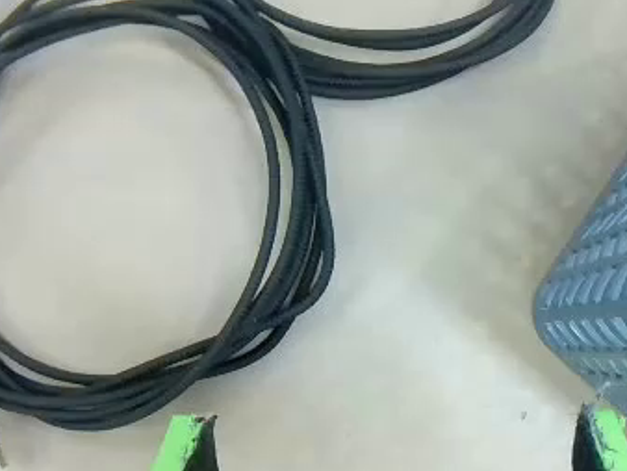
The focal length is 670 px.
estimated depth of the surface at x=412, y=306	0.255 meters
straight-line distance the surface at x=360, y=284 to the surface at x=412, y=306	0.022 meters
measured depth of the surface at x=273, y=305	0.240 meters
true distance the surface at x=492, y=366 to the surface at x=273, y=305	0.089 meters
